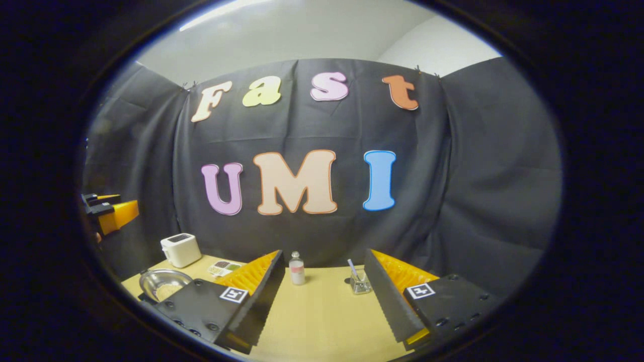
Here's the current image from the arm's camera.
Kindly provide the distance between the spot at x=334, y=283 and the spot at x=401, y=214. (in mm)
480 mm.

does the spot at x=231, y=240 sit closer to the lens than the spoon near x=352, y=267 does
No.

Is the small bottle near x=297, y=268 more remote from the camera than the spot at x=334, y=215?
No.

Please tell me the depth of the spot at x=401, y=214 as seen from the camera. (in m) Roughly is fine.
0.72 m.

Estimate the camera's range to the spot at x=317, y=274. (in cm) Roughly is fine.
67 cm.

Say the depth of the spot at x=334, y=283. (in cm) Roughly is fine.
59 cm.

